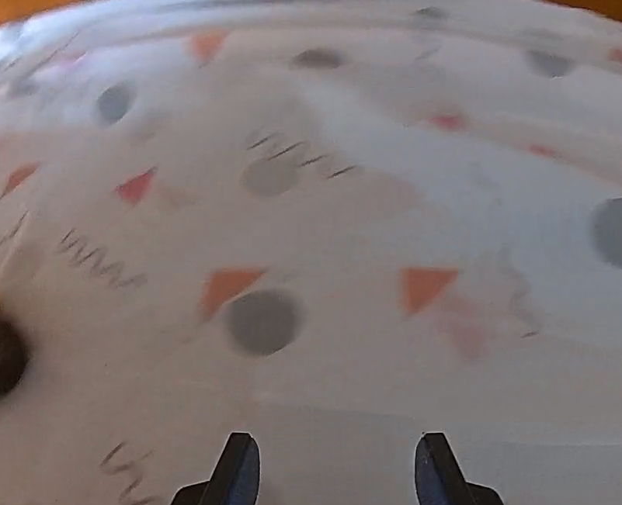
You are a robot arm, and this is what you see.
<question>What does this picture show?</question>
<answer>It shows a pale cloth printed with shapes and squiggles, with two dark gripper fingertips at the bottom edge and a dark rounded object partly in view at the left.</answer>
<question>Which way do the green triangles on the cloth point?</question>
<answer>The solid triangles on the cloth are orange and pinkish red rather than green, and they point in various directions.</answer>
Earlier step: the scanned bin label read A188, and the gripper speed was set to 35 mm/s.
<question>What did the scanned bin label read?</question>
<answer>The scanned bin label read A188.</answer>
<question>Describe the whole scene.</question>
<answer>A pale, slightly creased cloth with a pattern of grey dots, orange and pink triangles and dark zigzag squiggles fills most of the view. Two dark gripper fingertips reach in from the bottom, with nothing held between them. A dark rounded object is cut off by the left edge, and orange-brown patches show in the top corners.</answer>
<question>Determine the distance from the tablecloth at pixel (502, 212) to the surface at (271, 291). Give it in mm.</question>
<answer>approximately 107 mm</answer>
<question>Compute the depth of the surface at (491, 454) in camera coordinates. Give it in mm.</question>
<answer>approximately 149 mm</answer>
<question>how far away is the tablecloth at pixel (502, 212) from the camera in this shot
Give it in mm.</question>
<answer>approximately 200 mm</answer>
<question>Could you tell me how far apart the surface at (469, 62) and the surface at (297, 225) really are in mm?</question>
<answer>approximately 134 mm</answer>
